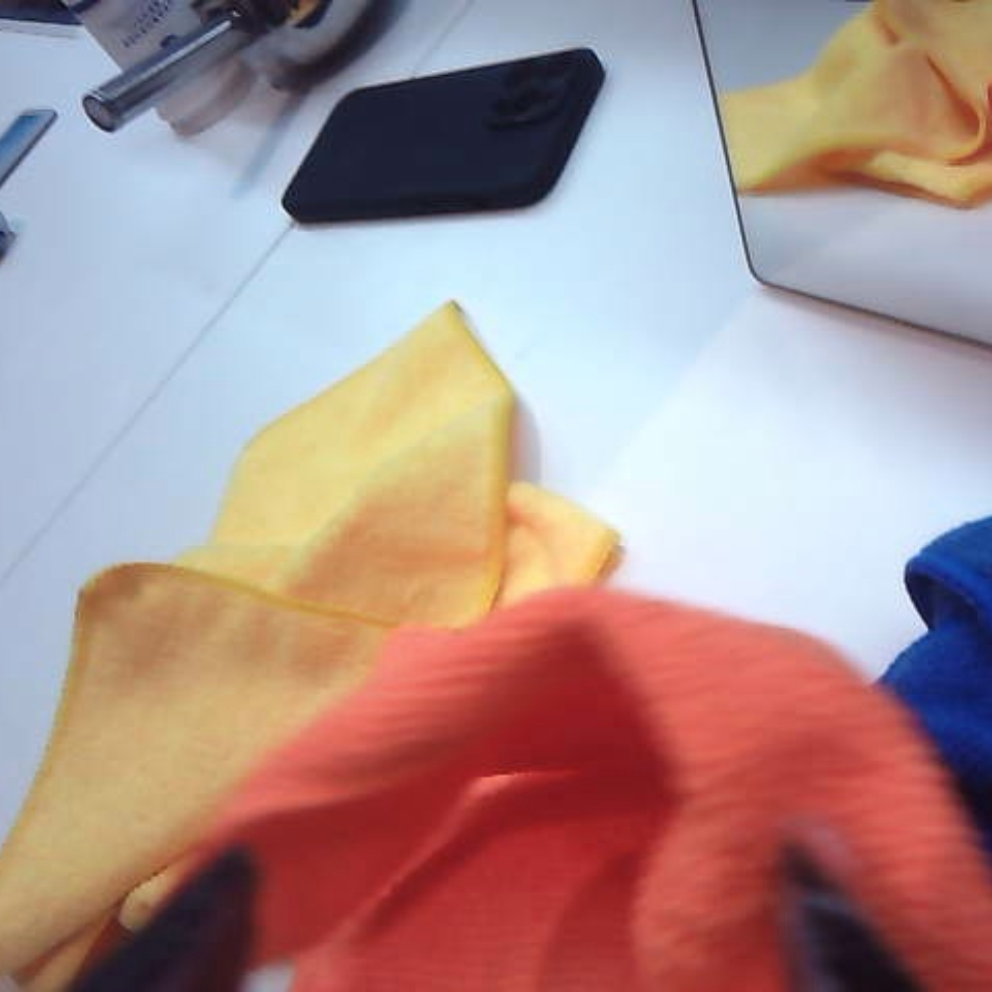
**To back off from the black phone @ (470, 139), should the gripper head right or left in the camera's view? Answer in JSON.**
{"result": "right"}

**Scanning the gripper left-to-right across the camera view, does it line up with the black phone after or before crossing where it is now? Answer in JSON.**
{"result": "before"}

